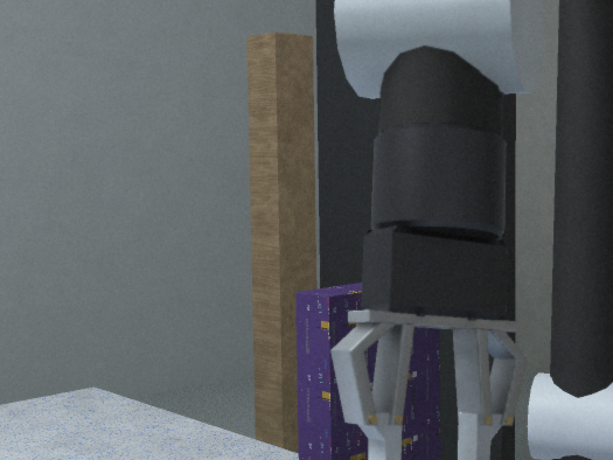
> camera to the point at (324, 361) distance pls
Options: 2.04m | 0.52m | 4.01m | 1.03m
1.03m
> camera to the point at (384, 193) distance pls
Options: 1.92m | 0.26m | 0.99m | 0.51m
0.51m
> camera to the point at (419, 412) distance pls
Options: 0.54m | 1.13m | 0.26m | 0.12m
1.13m
